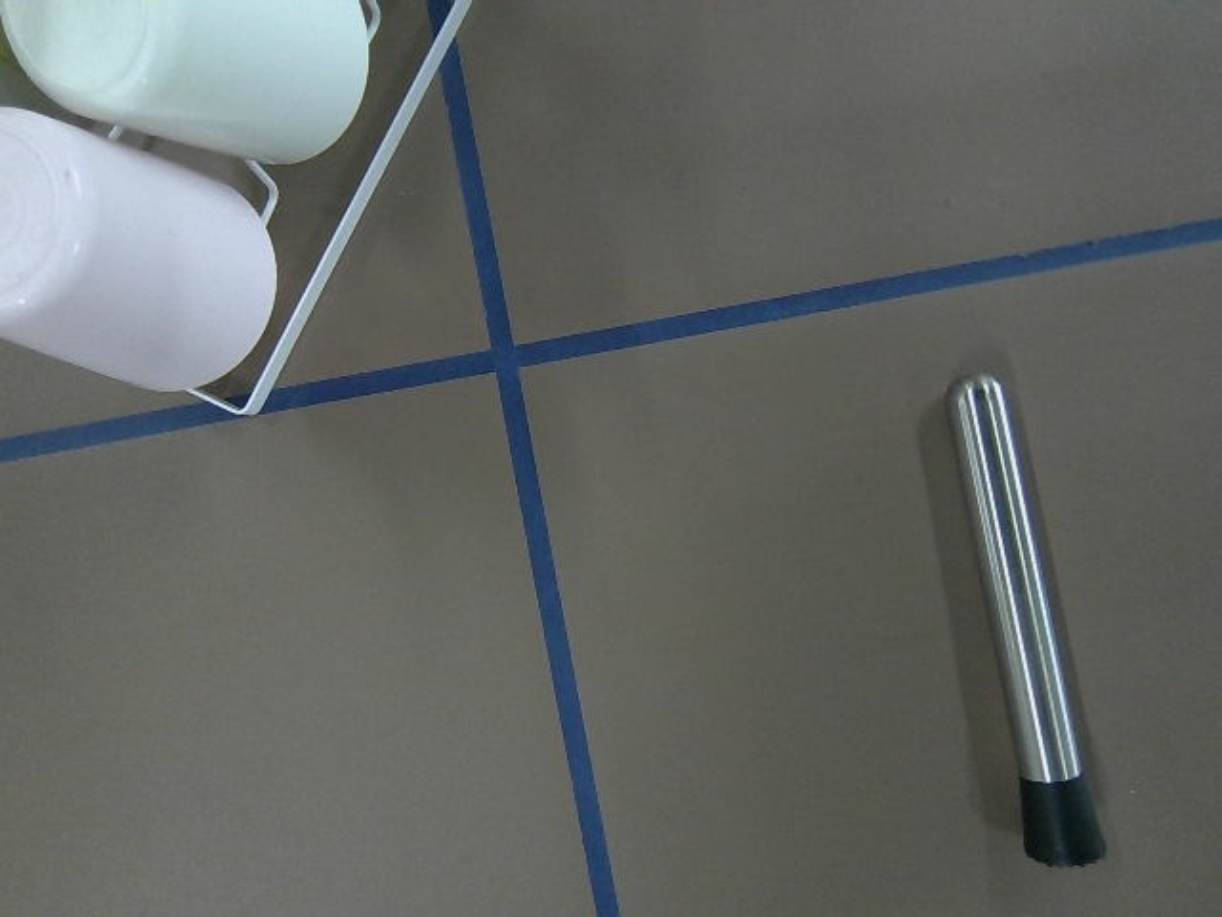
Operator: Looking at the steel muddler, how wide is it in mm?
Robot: 29
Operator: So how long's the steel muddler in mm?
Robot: 209
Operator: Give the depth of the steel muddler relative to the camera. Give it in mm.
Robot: 383
